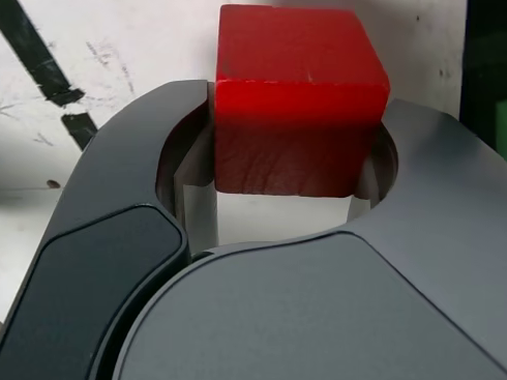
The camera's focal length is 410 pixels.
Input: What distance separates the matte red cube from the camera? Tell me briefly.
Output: The matte red cube has a depth from the camera of 0.087 m.
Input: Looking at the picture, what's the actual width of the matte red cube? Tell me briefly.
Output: The physical width of the matte red cube comes out to 0.037 m.
